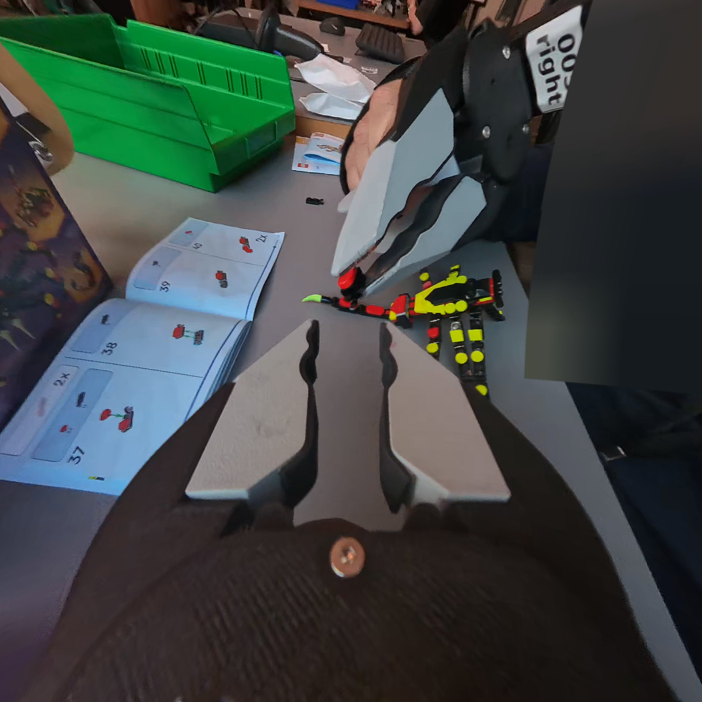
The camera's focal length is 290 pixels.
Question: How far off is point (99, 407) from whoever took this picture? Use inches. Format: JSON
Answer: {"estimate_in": 6.9}

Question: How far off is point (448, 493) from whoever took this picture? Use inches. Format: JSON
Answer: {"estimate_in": 2.5}

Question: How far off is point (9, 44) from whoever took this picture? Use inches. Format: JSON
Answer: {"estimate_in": 11.4}

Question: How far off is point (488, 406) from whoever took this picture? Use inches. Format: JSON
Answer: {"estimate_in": 3.4}

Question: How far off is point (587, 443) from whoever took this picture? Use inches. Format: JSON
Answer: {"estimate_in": 8.4}

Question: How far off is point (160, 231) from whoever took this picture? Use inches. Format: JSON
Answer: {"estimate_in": 11.8}

